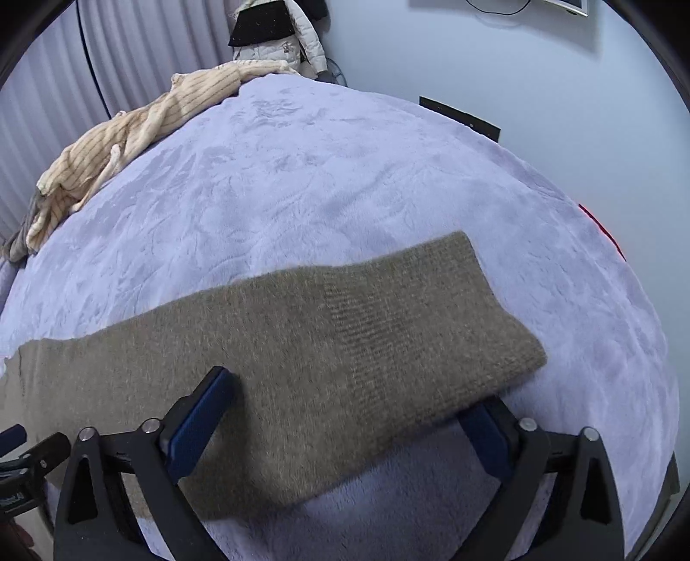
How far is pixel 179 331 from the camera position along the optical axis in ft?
0.407

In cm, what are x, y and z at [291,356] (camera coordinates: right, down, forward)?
(-2.0, 2.6, 10.9)

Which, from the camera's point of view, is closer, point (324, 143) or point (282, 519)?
point (282, 519)

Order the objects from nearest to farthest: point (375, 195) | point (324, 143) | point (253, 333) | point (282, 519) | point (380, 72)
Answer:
point (282, 519)
point (253, 333)
point (375, 195)
point (324, 143)
point (380, 72)

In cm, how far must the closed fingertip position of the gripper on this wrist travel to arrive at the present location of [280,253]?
6.9

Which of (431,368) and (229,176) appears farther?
(229,176)

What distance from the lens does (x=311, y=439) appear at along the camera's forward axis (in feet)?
0.294

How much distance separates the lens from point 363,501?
7.6 cm

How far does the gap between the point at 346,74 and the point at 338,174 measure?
1556mm

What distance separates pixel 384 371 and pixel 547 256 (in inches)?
4.30

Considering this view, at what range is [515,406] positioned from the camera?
8.1cm

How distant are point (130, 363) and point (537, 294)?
22.7 centimetres

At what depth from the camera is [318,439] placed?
8.9cm

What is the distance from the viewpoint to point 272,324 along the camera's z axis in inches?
4.62

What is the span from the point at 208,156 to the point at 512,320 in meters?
0.293

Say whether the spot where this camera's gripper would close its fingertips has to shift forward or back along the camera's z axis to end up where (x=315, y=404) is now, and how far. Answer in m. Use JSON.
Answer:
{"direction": "back", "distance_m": 0.032}

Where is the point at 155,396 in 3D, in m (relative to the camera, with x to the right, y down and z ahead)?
(-0.096, 0.053, 0.108)

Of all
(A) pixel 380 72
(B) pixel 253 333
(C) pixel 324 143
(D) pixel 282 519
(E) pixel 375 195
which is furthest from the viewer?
(A) pixel 380 72

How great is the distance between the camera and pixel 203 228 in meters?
0.168

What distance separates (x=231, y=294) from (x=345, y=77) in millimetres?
1660

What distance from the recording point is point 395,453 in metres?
0.084

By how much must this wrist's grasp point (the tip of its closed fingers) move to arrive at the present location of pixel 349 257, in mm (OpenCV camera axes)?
(5, -55, 3)

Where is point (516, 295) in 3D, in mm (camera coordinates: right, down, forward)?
(82, 0, 103)

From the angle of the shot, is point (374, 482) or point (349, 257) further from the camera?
point (349, 257)

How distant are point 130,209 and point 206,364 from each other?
0.242 m

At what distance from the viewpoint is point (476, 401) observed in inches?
3.07

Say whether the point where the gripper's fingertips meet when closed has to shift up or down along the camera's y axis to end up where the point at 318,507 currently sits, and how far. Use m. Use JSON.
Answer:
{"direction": "down", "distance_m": 0.044}
